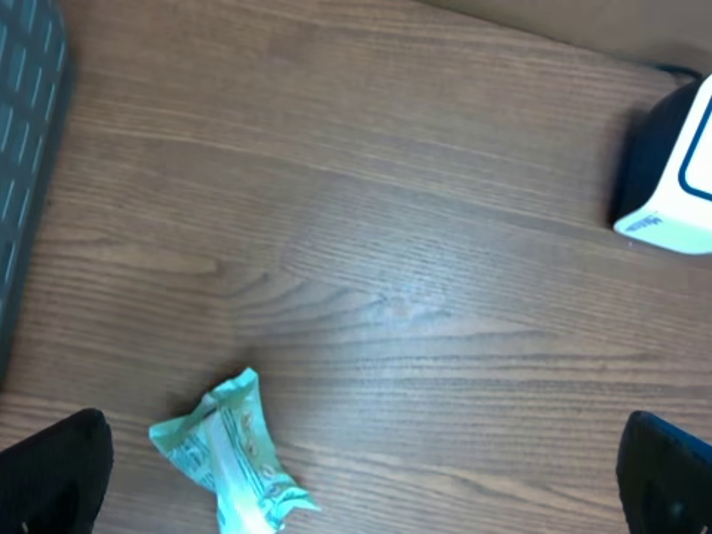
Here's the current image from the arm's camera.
the point at (x=423, y=83) observed depth: 40.8 cm
nearer the camera, the point at (x=528, y=94) or the point at (x=135, y=236): the point at (x=135, y=236)
distance between the point at (x=135, y=236) and the point at (x=511, y=149): 31.3 cm
distance from the point at (x=528, y=94) to the point at (x=475, y=289): 18.0 cm
line length the point at (x=423, y=83) to the point at (x=187, y=60): 19.4 cm
camera-to-point at (x=187, y=60) distance: 38.5 cm
the point at (x=511, y=149) depth estimate: 41.1 cm
